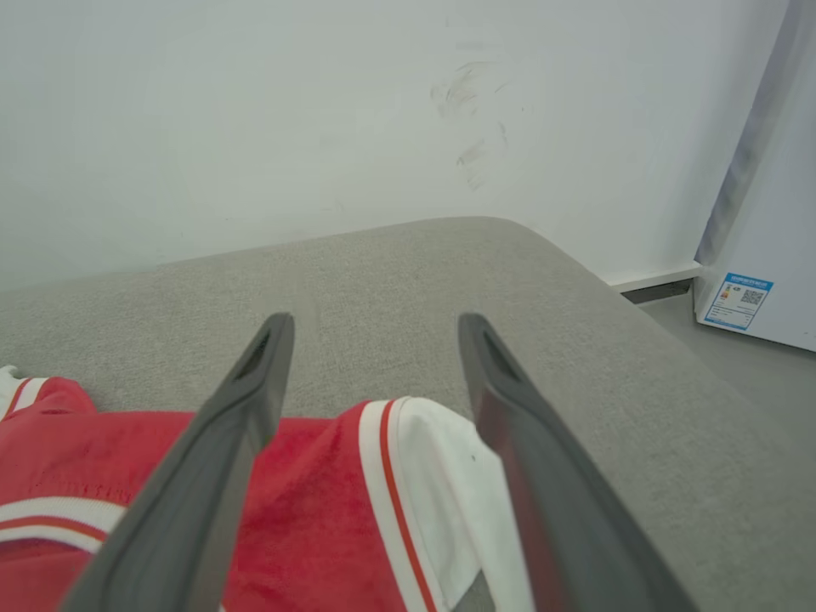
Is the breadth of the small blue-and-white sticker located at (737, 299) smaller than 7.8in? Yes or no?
Yes

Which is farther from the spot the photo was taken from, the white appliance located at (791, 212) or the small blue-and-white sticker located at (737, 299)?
It's the small blue-and-white sticker.

